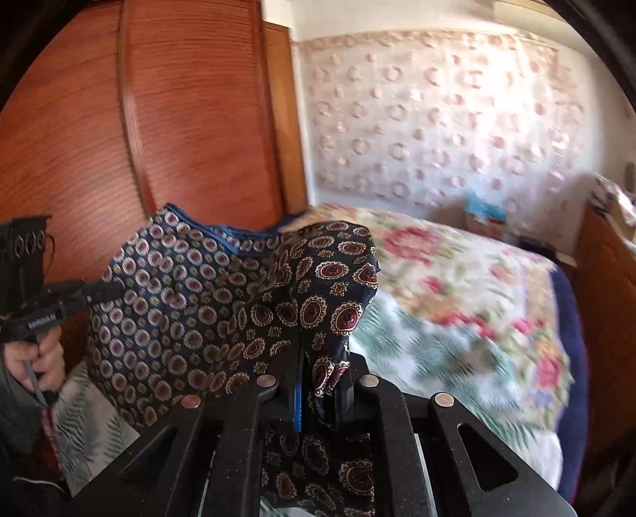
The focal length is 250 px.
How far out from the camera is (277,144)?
113.9 centimetres

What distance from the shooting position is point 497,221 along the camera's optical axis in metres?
1.25

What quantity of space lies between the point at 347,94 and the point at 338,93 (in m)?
0.08

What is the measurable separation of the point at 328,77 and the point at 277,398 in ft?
6.91

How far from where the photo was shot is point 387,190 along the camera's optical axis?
5.870 ft

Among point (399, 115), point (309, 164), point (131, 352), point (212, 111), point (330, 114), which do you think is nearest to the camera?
point (131, 352)

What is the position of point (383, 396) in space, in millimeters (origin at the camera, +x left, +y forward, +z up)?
(-20, 66, -38)

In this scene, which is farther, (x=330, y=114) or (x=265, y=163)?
(x=330, y=114)

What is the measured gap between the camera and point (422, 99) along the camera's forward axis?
1255mm

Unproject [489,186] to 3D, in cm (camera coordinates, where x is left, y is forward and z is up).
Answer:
(-116.6, 131.7, 57.8)

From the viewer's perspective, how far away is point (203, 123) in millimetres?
767

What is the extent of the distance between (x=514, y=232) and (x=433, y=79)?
46.01 inches

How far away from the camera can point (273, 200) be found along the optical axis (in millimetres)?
1226

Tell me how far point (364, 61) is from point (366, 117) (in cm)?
46.9

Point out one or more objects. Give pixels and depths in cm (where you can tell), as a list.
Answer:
- wooden wardrobe (139, 119): 55.0 cm
- garment (207, 302)
- bed (469, 302)

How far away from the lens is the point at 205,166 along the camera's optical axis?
2.786 ft

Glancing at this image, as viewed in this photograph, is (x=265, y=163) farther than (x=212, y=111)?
Yes

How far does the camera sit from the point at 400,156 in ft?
5.19
